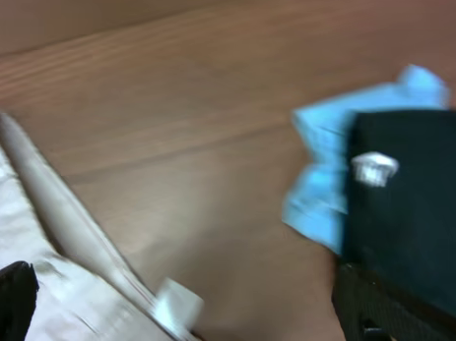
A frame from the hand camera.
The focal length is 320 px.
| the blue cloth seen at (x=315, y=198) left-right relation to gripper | right |
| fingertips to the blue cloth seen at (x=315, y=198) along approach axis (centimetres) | 19 |
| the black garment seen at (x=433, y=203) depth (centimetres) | 25 |
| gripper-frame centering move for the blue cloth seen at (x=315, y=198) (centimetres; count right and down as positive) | (12, 9) |
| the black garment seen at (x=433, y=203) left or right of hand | right |
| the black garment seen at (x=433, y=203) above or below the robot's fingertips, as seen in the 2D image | above |
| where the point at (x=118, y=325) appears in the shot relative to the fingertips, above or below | below |
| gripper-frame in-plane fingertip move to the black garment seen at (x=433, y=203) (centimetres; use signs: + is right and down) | (20, 6) |
